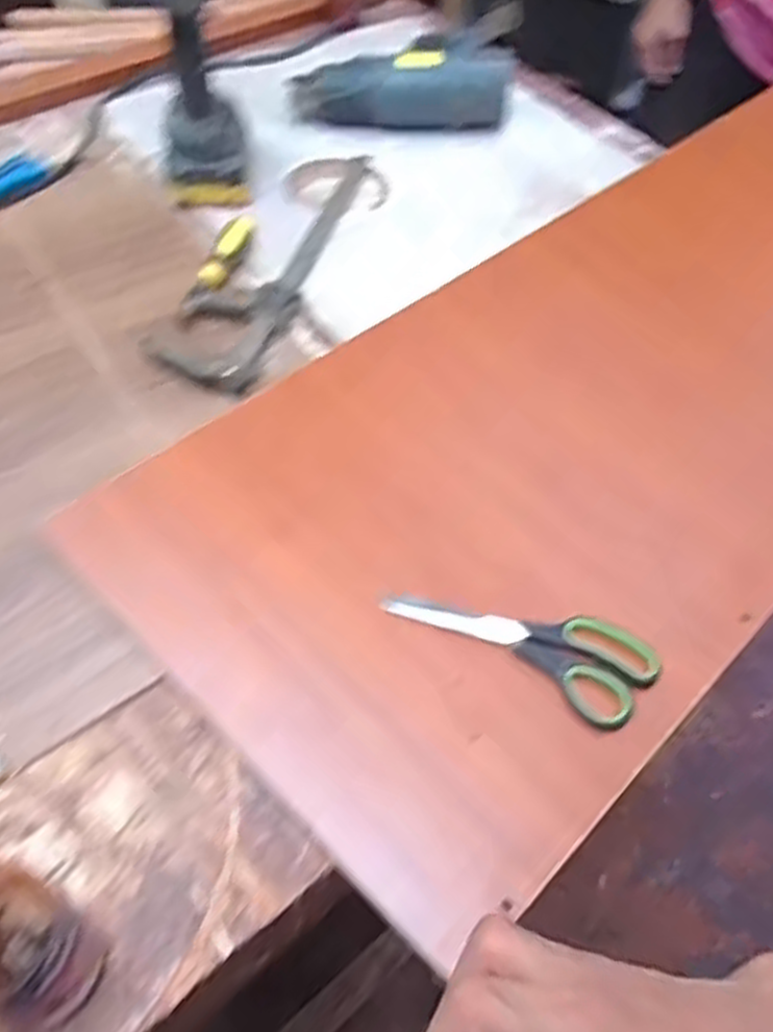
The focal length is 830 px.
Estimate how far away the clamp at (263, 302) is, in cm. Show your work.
Opposite edges: (369, 158), (177, 374)
Real span across the view ≈ 28.3 cm
Span in the image = √((369 - 177)² + (374 - 158)²) = 289 px
Distance from the camera = focal length · real span / span in the image = 830 · 28.3 / 289 = 81.3 cm
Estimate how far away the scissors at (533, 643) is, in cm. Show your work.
Opposite edges: (386, 598), (620, 728)
Real span across the view ≈ 18.7 cm
Span in the image = √((620 - 386)² + (728 - 598)²) = 268 px
Distance from the camera = focal length · real span / span in the image = 830 · 18.7 / 268 = 57.9 cm
